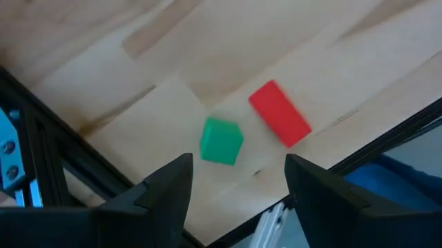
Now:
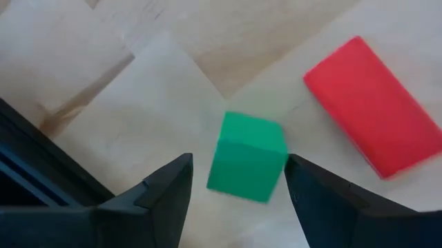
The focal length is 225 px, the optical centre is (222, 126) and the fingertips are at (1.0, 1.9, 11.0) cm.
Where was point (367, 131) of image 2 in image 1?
[279, 125]
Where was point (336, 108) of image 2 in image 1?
[265, 115]
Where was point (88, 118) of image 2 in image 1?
[116, 127]
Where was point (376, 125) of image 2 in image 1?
[282, 122]
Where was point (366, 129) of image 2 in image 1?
[278, 124]
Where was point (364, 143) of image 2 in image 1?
[278, 132]
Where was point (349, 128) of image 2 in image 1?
[271, 125]
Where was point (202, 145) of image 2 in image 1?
[192, 138]
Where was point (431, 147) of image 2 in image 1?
[305, 132]
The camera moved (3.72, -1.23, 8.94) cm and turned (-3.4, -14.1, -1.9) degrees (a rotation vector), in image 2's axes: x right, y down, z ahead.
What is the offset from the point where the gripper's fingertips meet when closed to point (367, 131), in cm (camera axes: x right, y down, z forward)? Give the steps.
Match in image 1: (279, 125)
Lens distortion: small, but the parallax is too slight for a reliable depth
Depth by eye ≈ 10.0 cm
Right of the camera = (x - centre x) * depth / focal length = (367 - 222) * 10.0 / 225 = 6.4 cm
Down from the camera = (y - centre y) * depth / focal length = (131 - 126) * 10.0 / 225 = 0.2 cm
From the fingertips = (right, down, depth) - fingertips = (6.4, 0.2, 10.0) - (1.0, 1.9, 11.0) = (5.4, -1.7, -1.0) cm
Between the fingers? no
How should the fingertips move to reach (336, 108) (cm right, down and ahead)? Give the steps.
Match in image 1: (265, 115)
Lens distortion: small
Corrected for the turn = (265, 115) rotated by (3.4, 14.1, 1.9) degrees = (328, 103)
Parallax in x = 328 - 336 = -8 px, too small to triangulate
Depth by eye ≈ 10.4 cm
Right of the camera = (x - centre x) * depth / focal length = (336 - 222) * 10.4 / 225 = 5.3 cm
Down from the camera = (y - centre y) * depth / focal length = (108 - 126) * 10.4 / 225 = -0.8 cm
From the fingertips = (right, down, depth) - fingertips = (5.3, -0.8, 10.4) - (1.0, 1.9, 11.0) = (4.3, -2.7, -0.6) cm
Between the fingers? no
